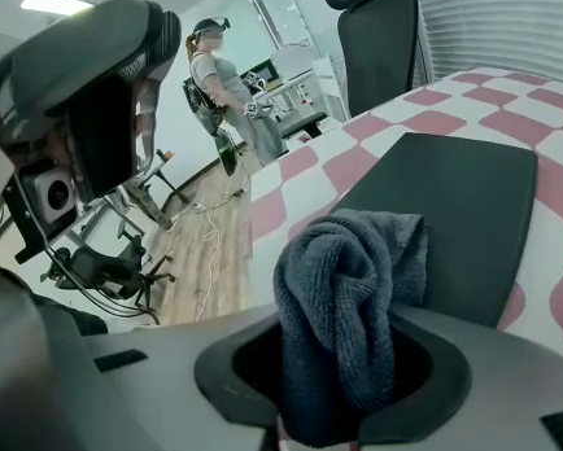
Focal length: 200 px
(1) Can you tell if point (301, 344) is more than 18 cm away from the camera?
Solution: no
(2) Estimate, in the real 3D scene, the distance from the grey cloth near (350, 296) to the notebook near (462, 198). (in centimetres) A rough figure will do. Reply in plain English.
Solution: The Euclidean distance from the grey cloth near (350, 296) to the notebook near (462, 198) measures 12 cm.
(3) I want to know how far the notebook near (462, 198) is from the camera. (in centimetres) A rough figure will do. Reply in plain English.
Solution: The picture puts the notebook near (462, 198) at a depth of 10 cm.
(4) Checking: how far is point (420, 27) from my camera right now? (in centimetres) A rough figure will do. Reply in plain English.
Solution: Point (420, 27) is at a depth of 32 cm.
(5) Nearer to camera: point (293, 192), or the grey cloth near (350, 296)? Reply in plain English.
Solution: Of point (293, 192) and the grey cloth near (350, 296), nearest the camera position is the grey cloth near (350, 296).
